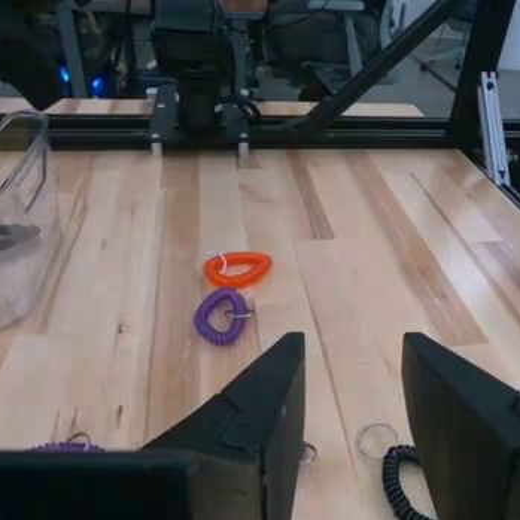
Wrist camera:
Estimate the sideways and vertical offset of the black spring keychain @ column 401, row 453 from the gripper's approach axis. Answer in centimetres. 4.3 cm right, 14.9 cm down.
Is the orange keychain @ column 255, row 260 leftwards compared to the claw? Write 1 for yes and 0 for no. 1
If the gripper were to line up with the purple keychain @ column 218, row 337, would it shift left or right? Left.
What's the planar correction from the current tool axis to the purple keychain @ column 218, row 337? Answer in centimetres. 8.2 cm left, 11.3 cm down.
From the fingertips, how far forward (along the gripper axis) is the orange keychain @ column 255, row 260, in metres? About 0.319 m.
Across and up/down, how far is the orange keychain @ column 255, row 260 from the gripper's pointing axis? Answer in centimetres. 6.4 cm left, 8.4 cm down.
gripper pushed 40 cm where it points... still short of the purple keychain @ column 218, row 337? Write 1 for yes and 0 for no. 0
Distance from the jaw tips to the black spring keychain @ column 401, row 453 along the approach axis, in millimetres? About 142 mm.
